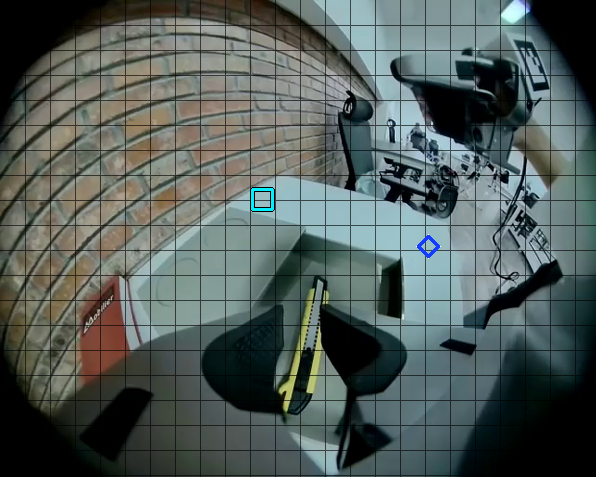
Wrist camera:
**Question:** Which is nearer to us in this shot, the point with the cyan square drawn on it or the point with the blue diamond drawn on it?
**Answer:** the point with the blue diamond drawn on it

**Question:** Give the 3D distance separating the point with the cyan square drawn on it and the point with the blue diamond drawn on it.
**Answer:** about 0.434 m

